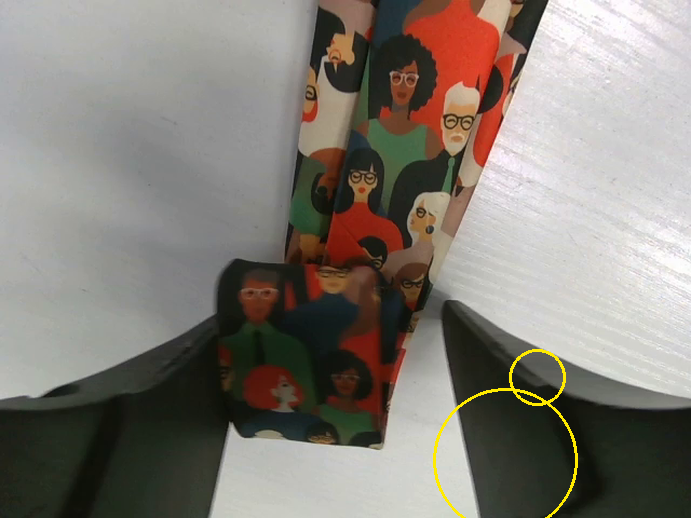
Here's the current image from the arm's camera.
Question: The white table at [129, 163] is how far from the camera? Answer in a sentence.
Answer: The z-distance from the camera to the white table at [129, 163] is 13.4 centimetres.

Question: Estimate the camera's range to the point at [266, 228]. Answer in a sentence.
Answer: The distance from the camera to the point at [266, 228] is 14.3 centimetres.

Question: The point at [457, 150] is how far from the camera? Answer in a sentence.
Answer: The point at [457, 150] appears at a camera distance of 12.1 centimetres.

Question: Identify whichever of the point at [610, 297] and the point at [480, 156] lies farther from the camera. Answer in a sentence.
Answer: Seen from the camera, of the point at [610, 297] and the point at [480, 156] the further one is the point at [610, 297].

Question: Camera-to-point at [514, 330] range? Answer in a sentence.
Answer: The point at [514, 330] lies at roughly 15.9 centimetres from the camera.

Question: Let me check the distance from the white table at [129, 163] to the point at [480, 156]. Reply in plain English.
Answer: Straight-line distance, the white table at [129, 163] to the point at [480, 156]: 11.0 centimetres.

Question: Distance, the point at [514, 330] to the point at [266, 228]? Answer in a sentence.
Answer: The Euclidean distance from the point at [514, 330] to the point at [266, 228] measures 9.9 centimetres.

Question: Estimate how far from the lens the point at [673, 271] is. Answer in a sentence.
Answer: From where the picture was taken, the point at [673, 271] is about 14.6 centimetres away.

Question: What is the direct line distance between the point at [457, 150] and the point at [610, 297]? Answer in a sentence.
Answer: The actual distance between the point at [457, 150] and the point at [610, 297] is close to 8.3 centimetres.

